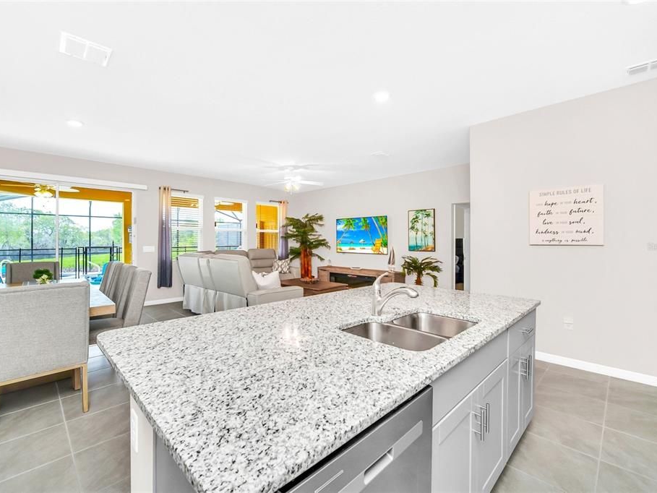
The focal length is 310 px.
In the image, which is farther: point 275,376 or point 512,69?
point 512,69

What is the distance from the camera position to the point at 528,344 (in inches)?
72.8

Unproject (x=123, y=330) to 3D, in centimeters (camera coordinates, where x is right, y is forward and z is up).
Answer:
(-85, 127, -35)

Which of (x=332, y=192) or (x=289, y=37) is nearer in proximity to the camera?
(x=289, y=37)

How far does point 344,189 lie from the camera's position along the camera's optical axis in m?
7.20

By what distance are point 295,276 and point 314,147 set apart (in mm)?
4333

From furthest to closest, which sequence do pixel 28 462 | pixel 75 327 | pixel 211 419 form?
pixel 75 327 > pixel 28 462 > pixel 211 419

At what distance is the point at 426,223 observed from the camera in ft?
19.2

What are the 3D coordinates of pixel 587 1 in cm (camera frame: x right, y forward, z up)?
(142, 175, 135)

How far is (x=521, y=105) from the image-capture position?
9.96ft

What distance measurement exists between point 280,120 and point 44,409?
3161 mm

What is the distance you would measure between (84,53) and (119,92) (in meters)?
0.60

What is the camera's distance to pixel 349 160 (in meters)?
5.01

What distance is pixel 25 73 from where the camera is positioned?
232 centimetres

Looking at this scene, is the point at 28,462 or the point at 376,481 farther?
the point at 28,462

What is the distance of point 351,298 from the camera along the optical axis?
201 cm

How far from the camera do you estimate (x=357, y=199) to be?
22.8 feet

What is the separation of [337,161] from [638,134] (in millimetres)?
3474

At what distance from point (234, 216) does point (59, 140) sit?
3516mm

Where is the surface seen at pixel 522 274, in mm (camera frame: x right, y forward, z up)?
(1944, 3190, -281)

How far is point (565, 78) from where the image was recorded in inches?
100

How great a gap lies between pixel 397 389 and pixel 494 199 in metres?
3.13

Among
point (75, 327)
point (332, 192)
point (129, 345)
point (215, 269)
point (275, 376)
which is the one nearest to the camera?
point (275, 376)
